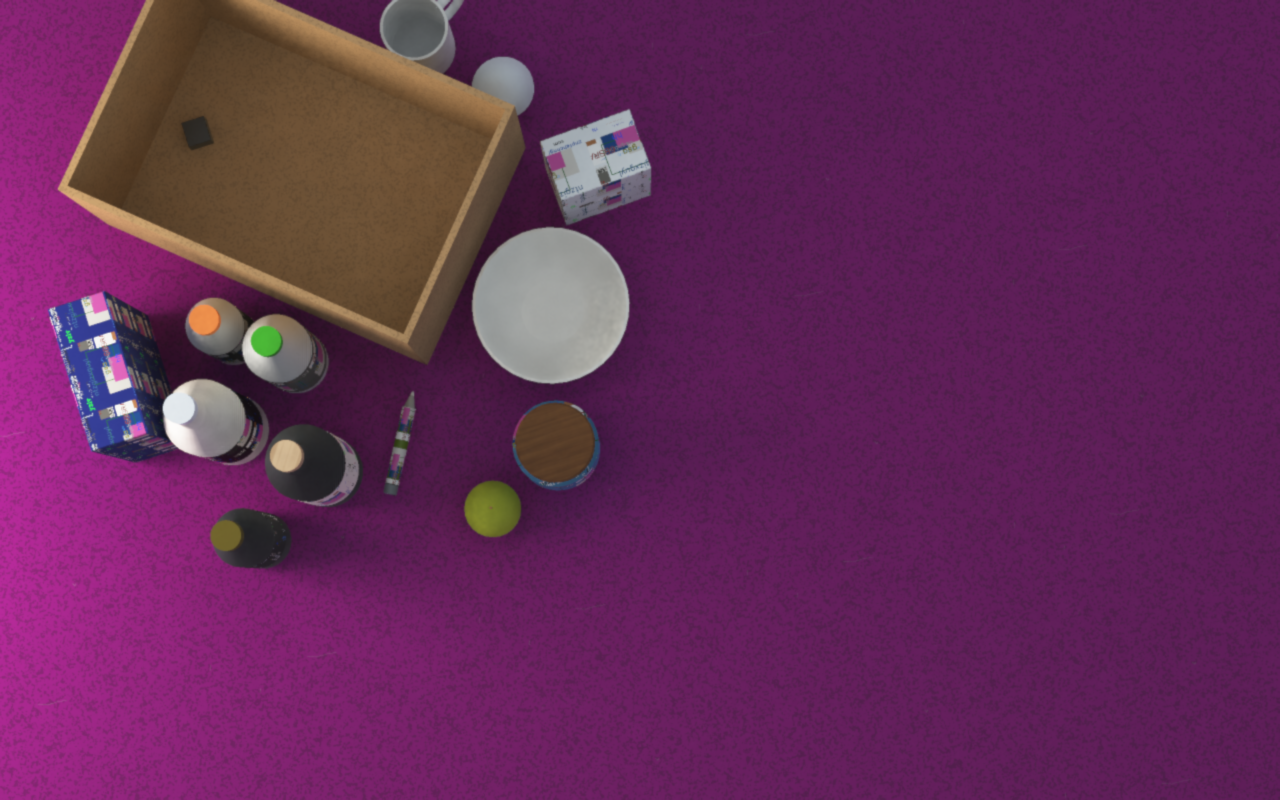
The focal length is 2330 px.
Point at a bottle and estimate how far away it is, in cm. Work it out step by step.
Location: (285, 354)
Edge pixels: (266, 379), (304, 328)
Apparent size = √((304 − 266)² + (379 − 328)²) = 64 px
True size ≈ 6.5 cm
Distance = focal length × true size ÷ apparent size = 2330 × 6.5 ÷ 64 = 236.6 cm
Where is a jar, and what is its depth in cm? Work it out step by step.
Location: (556, 445)
Edge pixels: (556, 401), (556, 489)
Apparent size = 489 − 401 = 88 px
True size ≈ 9.0 cm
Distance = focal length × true size ÷ apparent size = 2330 × 9.0 ÷ 88 = 238.3 cm
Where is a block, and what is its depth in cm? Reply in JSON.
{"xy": [197, 133], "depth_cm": 251.8}
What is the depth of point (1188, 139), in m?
2.54
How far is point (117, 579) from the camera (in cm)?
250.1
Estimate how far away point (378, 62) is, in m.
2.37
